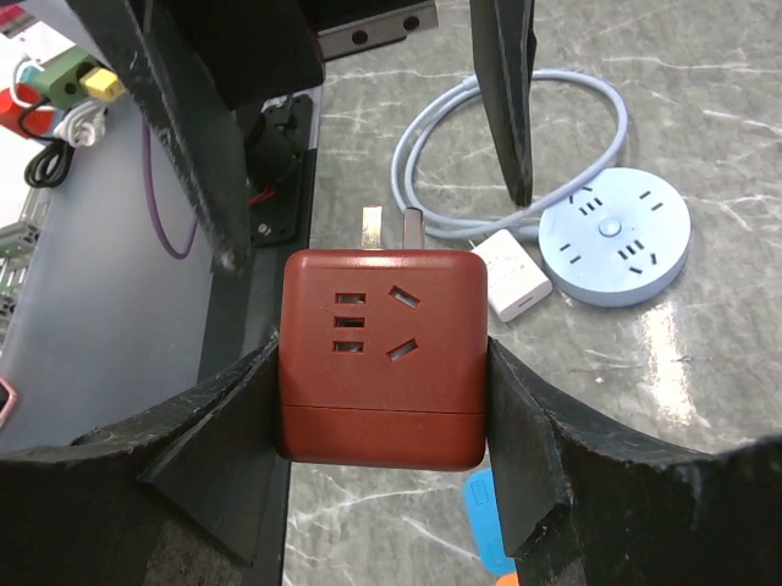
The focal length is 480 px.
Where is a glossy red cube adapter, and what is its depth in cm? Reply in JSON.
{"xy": [384, 338], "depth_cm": 12.4}
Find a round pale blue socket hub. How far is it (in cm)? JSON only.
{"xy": [615, 238], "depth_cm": 33.7}
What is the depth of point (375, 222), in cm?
18.2
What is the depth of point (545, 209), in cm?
36.8
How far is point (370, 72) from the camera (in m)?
0.56
